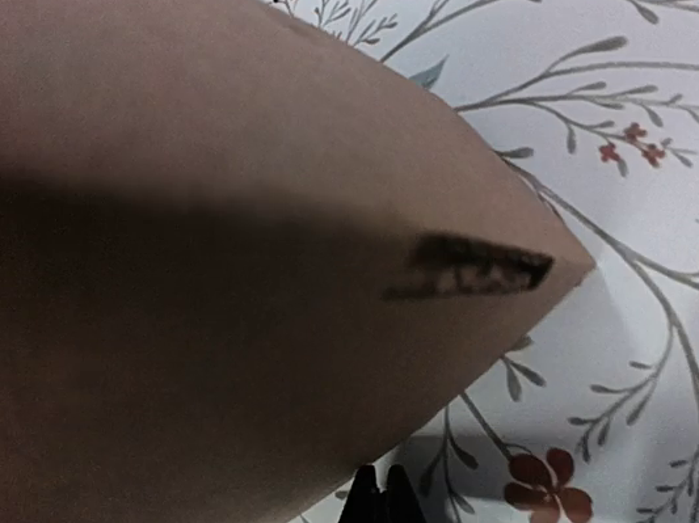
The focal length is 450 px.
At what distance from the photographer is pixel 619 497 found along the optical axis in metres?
0.061

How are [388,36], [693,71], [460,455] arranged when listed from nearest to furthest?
[693,71] < [460,455] < [388,36]

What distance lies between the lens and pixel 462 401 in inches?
3.43

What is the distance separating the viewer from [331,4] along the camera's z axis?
0.133 meters

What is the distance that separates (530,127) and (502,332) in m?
0.041

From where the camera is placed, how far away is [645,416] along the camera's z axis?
0.061 metres

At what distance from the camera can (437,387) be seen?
0.077 m

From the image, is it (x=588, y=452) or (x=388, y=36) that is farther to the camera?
(x=388, y=36)

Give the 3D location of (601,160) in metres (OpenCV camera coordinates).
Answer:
(0.046, -0.018, 0.071)

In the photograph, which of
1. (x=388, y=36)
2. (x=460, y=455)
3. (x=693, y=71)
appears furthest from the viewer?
(x=388, y=36)

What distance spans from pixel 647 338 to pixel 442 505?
0.154 ft

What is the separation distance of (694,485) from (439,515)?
0.151 ft

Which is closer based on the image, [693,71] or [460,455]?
[693,71]

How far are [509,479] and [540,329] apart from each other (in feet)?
0.101

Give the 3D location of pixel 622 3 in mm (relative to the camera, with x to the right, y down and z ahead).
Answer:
(54, -52, 68)

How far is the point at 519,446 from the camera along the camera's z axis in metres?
0.077

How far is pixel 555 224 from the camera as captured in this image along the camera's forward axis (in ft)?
0.237

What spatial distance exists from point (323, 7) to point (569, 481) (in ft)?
0.500

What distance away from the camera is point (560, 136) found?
0.253 feet

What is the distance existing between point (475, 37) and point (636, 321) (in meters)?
0.072

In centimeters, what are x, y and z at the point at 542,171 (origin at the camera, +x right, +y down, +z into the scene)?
(3.7, -1.7, 8.0)

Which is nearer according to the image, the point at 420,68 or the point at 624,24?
the point at 624,24

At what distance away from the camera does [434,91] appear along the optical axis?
100mm
